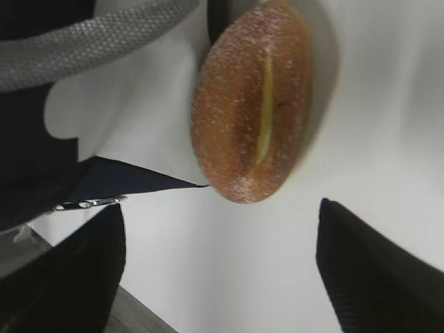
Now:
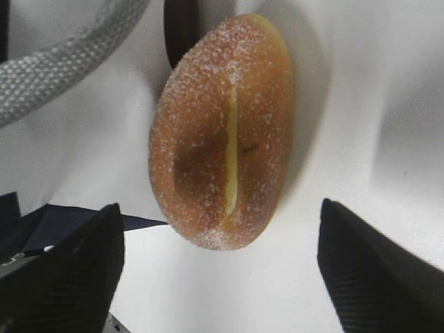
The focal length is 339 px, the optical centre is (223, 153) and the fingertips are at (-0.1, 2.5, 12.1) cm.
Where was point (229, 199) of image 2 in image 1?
[260, 150]
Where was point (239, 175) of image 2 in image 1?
[273, 125]
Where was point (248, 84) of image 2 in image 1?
[281, 53]
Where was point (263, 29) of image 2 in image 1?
[291, 12]
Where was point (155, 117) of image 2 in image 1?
[199, 80]
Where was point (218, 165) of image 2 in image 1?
[254, 119]
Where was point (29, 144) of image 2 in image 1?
[92, 96]
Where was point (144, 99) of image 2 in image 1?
[189, 66]
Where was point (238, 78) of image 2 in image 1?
[273, 48]
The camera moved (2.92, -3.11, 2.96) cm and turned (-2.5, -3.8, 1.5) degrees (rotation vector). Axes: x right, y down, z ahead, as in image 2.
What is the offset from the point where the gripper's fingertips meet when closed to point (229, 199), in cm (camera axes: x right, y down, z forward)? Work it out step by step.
Match in image 1: (260, 150)
Lens distortion: small
Corrected for the turn = (260, 150) rotated by (2.5, 3.8, -1.5) degrees = (283, 134)
Shift in y = 134 - 199 = -65 px
Pixels from centre = 134 - 153 = -19 px
Depth = (focal length × move down - pixels from centre × move ahead) / shift = (339 × (-3.11) - (-19) × 2.96) / (-65) = (-1054.29 - (-56.24)) / (-65) = -998.05 / (-65) = 15.4 cm
Right of the camera = (x - centre x) × depth / focal length = (229 - 223) × 15.4 / 339 = 0.3 cm
Down from the camera = (y - centre y) × depth / focal length = (199 - 153) × 15.4 / 339 = 2.1 cm
Offset = (right, down, depth) - fingertips = (0.3, 2.1, 15.4) - (-0.1, 2.5, 12.1) = (0.4, -0.4, 3.3) cm
Would the fingertips close on that exact spot? no
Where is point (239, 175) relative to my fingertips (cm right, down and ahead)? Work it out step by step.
Match in image 1: (273, 125)
Lens distortion: small
Corrected for the turn = (273, 125) rotated by (2.5, 3.8, -1.5) degrees = (296, 108)
Shift in y = 108 - 175 = -67 px
Pixels from centre = 108 - 153 = -45 px
Depth = (focal length × move down - pixels from centre × move ahead) / shift = (339 × (-3.11) - (-45) × 2.96) / (-67) = (-1054.29 - (-133.2)) / (-67) = -921.09 / (-67) = 13.7 cm
Right of the camera = (x - centre x) × depth / focal length = (239 - 223) × 13.7 / 339 = 0.6 cm
Down from the camera = (y - centre y) × depth / focal length = (175 - 153) × 13.7 / 339 = 0.9 cm
Offset = (right, down, depth) - fingertips = (0.6, 0.9, 13.7) - (-0.1, 2.5, 12.1) = (0.7, -1.6, 1.6) cm
Would the fingertips close on that exact spot? no
